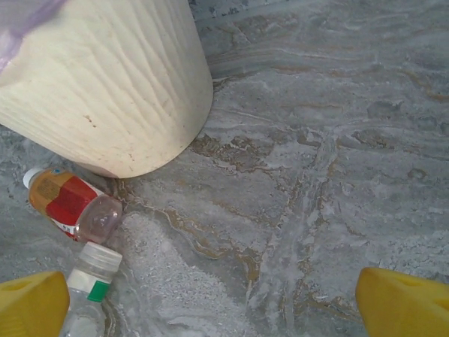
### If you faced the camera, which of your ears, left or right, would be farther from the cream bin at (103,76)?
left

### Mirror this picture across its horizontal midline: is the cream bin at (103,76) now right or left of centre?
left

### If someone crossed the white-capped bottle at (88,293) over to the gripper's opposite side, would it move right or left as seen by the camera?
right

